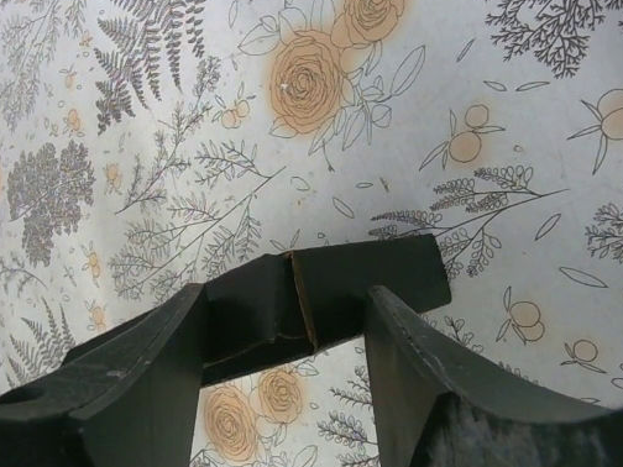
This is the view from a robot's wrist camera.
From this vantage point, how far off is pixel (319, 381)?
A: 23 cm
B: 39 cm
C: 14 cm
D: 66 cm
A
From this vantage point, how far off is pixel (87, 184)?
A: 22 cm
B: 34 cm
B
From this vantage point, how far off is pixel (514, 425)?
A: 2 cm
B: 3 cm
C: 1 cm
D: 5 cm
D
